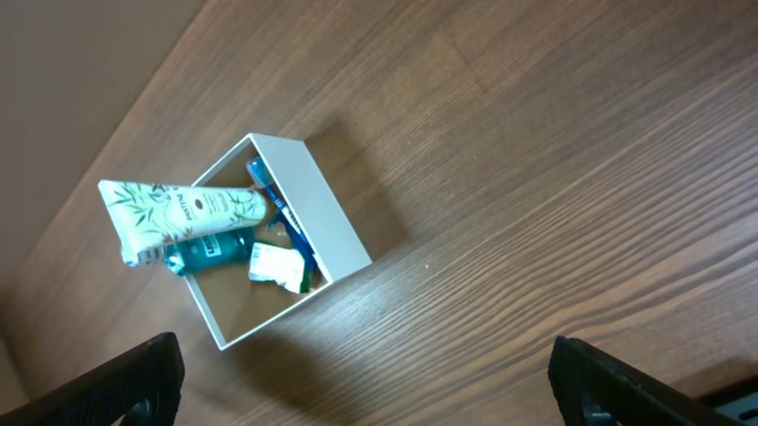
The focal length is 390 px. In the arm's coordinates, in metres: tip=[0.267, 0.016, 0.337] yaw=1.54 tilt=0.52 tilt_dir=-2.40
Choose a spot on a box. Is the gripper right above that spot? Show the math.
Box: at (334, 215)
Where the gripper would land: (496, 225)
Error right in the image ≈ -0.183 m
Error up in the image ≈ 0.005 m
Image right, in the arm's axes = (cos(yaw), sin(yaw)) = (cos(1.54), sin(1.54)) = (0.031, 1.000)
Image up, in the arm's axes = (-sin(yaw), cos(yaw)) = (-1.000, 0.031)
Move = error right · image right + error up · image up = -0.183 · (0.031, 1.000) + 0.005 · (-1.000, 0.031) = (-0.011, -0.183) m
New position = tip + move = (0.267, 0.016) + (-0.011, -0.183) = (0.256, -0.167) m
Distance to move = √((-0.011)² + (-0.183)²) = 0.183 m
Lined up (within 0.02 m)? 0.183 ≥ 0.02, so no
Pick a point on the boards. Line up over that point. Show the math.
Boards: at (533, 178)
Where the gripper would land: (496, 225)
Error right in the image ≈ 0.036 m
Error up in the image ≈ 0.051 m
Image right, in the arm's axes = (cos(yaw), sin(yaw)) = (cos(1.54), sin(1.54)) = (0.031, 1.000)
Image up, in the arm's axes = (-sin(yaw), cos(yaw)) = (-1.000, 0.031)
Move = error right · image right + error up · image up = 0.036 · (0.031, 1.000) + 0.051 · (-1.000, 0.031) = (-0.050, 0.038) m
New position = tip + move = (0.267, 0.016) + (-0.050, 0.038) = (0.217, 0.054) m
Distance to move = √((-0.050)² + 0.038²) = 0.063 m
Lined up to begin with (within 0.02 m)? 0.063 ≥ 0.02, so no
